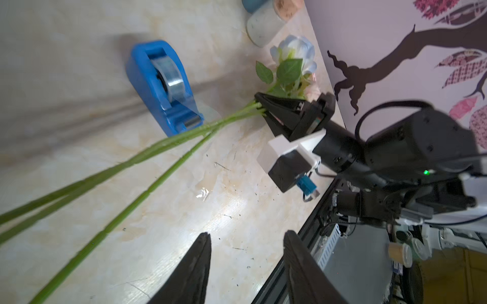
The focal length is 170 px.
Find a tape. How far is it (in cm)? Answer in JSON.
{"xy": [170, 75], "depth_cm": 20.2}
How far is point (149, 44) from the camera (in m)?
0.206
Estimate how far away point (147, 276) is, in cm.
21.6
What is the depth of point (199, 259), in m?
0.075
